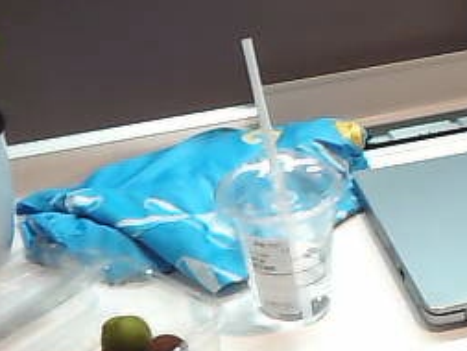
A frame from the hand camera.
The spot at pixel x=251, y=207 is 10 cm above the table.
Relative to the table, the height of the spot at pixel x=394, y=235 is 2 cm.
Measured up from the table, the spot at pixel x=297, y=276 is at 5 cm.
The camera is 40 cm above the table.
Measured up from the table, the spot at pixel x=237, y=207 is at 10 cm.
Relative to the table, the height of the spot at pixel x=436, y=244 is 2 cm.
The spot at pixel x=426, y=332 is 0 cm above the table.
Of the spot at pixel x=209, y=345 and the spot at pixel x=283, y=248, the spot at pixel x=209, y=345 is lower.
